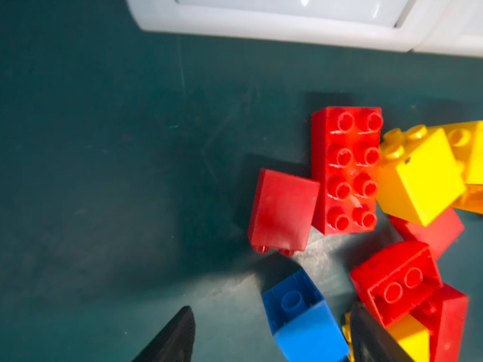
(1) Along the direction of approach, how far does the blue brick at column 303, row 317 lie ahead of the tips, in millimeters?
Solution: 8 millimeters forward.
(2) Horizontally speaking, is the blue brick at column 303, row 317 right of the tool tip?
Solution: Yes.
